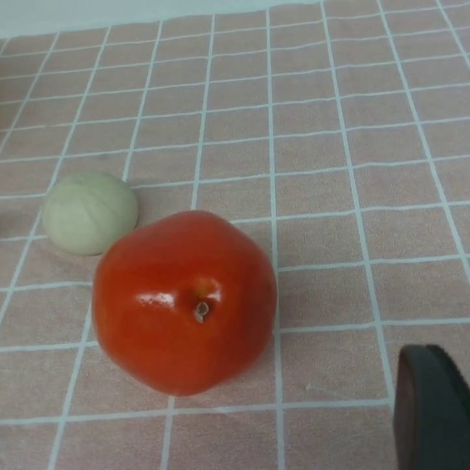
> Before I pick it up, is the red fruit at <186, 301> wider than 0.03 metres?
a) No b) Yes
b) Yes
